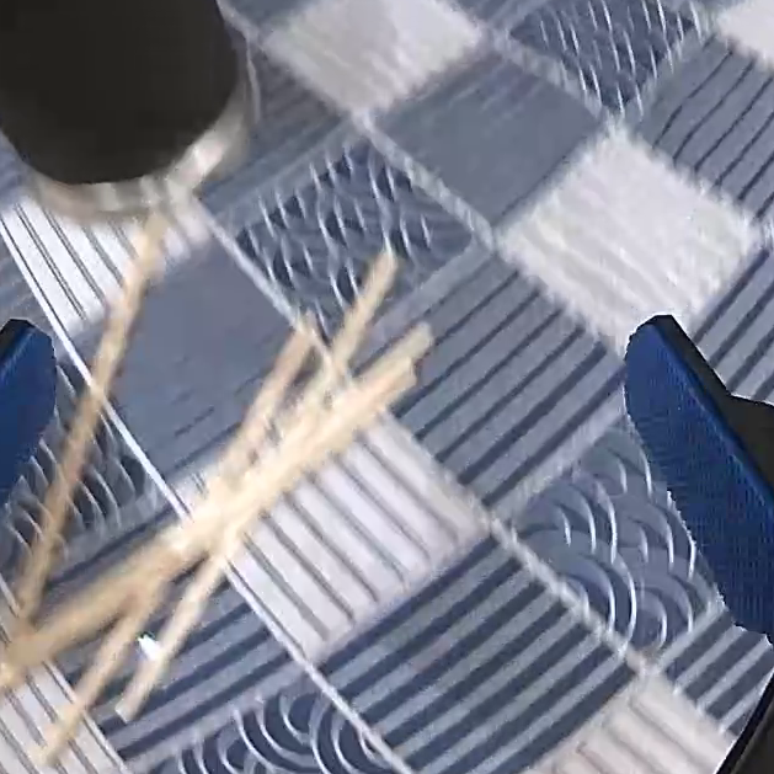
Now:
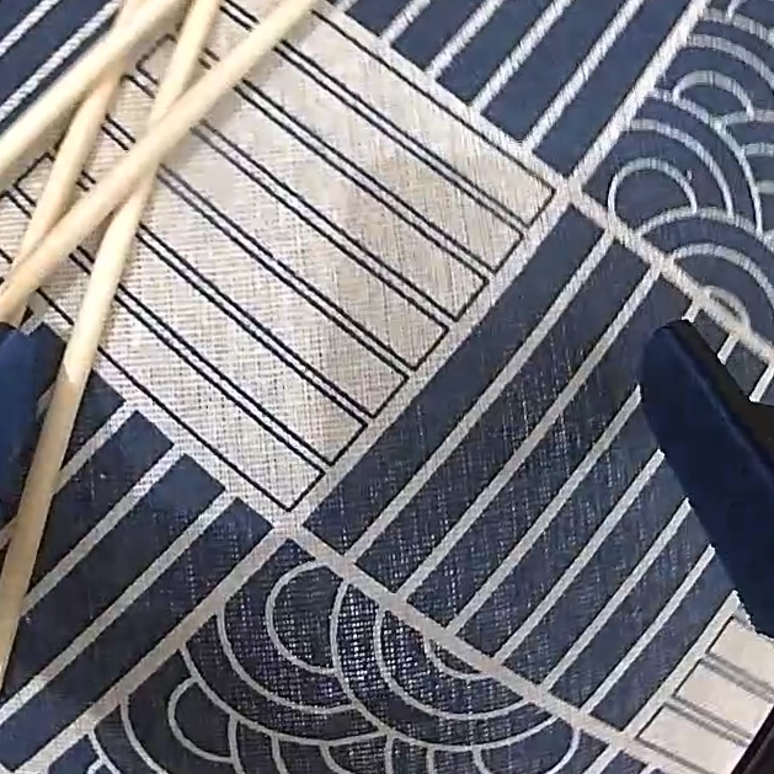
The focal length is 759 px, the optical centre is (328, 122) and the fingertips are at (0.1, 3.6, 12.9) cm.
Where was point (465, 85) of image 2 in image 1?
[453, 460]
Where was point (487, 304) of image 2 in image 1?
[432, 579]
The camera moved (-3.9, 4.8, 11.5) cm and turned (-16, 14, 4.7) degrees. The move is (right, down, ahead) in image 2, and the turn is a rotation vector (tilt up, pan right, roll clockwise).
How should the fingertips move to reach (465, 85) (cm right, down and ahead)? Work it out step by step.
In image 1: (453, 460)
Lens distortion: too large to triangulate
Estimated depth ≈ 13.7 cm
Right of the camera = (x - centre x) · depth / focal length = (465 - 328) · 13.7 / 759 = 2.5 cm
Down from the camera = (y - centre y) · depth / focal length = (85 - 122) · 13.7 / 759 = -0.7 cm
From the fingertips = (right, down, depth) - fingertips = (2.5, -0.7, 13.7) - (0.1, 3.6, 12.9) = (2.4, -4.3, 0.8) cm
Would closing now pinch that exact spot? no
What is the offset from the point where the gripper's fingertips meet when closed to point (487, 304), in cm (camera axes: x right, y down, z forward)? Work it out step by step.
In image 1: (432, 579)
Lens distortion: too large to triangulate
Estimated depth ≈ 12.2 cm
Right of the camera ≈ 2.7 cm
Down from the camera ≈ 3.0 cm
From the fingertips = (right, down, depth) - fingertips = (2.7, 3.0, 12.2) - (0.1, 3.6, 12.9) = (2.6, -0.6, -0.7) cm
Would closing now pinch that exact spot? maybe
